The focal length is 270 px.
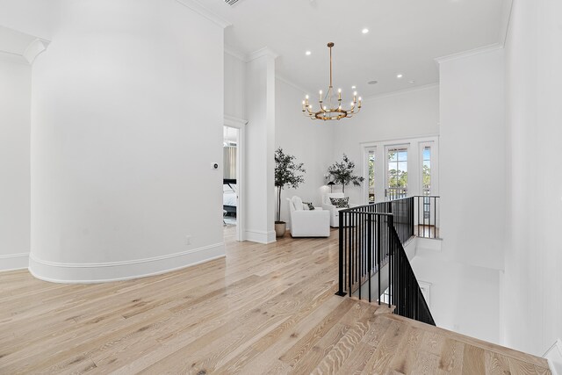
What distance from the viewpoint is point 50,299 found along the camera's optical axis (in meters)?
2.71

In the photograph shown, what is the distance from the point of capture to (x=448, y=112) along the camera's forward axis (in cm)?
549

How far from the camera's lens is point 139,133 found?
3418 millimetres

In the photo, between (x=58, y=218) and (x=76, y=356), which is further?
(x=58, y=218)

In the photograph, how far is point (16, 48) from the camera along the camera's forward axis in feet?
11.0

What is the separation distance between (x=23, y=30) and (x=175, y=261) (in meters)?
3.19

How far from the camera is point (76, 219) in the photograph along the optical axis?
10.4 ft

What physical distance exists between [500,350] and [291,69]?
600 centimetres

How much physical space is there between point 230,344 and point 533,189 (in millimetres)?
2960

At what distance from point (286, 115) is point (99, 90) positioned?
14.6 ft

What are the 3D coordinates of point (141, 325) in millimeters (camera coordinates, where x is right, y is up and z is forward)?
(-1141, -1131, 2213)

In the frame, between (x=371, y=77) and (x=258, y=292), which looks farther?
(x=371, y=77)

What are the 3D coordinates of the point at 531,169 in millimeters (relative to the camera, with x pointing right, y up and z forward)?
(2382, 175, 2564)

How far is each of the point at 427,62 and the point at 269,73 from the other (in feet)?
11.4

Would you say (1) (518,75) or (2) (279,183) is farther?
(2) (279,183)

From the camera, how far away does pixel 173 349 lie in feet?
6.14

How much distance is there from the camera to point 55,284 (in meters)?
3.10

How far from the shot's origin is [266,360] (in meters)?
1.76

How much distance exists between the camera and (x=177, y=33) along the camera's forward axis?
12.4ft

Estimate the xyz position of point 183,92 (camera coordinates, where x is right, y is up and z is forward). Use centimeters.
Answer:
(-139, 135, 383)

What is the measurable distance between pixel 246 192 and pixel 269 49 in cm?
288

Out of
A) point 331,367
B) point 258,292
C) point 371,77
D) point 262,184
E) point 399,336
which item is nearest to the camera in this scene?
point 331,367

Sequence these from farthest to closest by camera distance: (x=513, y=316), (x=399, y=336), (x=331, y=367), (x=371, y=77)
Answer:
(x=371, y=77), (x=513, y=316), (x=399, y=336), (x=331, y=367)
